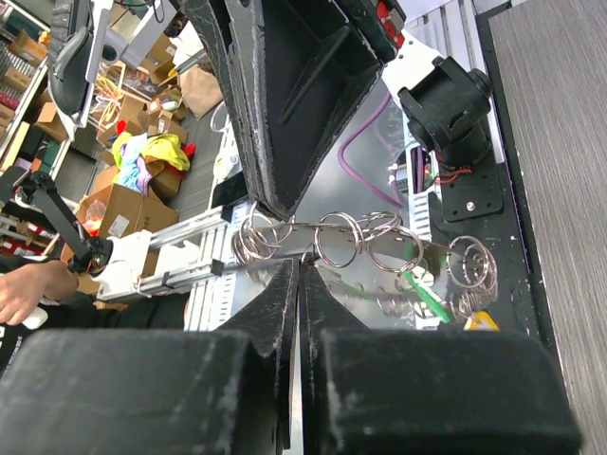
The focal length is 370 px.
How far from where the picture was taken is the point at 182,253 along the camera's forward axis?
811 millimetres

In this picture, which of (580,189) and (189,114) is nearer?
(580,189)

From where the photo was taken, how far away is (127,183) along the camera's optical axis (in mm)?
2413

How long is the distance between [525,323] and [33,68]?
4.23 metres

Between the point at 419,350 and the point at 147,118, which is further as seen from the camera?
the point at 147,118

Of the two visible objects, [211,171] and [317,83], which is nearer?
[317,83]

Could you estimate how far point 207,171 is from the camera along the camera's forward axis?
2.48 m

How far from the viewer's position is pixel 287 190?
14.4 cm

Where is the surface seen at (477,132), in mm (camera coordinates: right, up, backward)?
(204, 112, -436)

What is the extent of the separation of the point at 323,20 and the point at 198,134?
283.4cm

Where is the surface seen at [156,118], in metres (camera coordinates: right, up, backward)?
(-1.180, 0.869, -2.944)

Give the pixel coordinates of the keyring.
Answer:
(334, 237)

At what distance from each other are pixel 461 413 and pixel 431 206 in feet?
1.62

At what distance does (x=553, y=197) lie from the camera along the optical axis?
0.41 meters

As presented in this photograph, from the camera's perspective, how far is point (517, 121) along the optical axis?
0.47 metres

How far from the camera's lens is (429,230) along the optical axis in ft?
1.58

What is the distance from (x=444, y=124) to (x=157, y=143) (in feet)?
8.07

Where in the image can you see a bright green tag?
[424, 295]

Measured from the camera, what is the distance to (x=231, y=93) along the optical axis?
0.15 meters
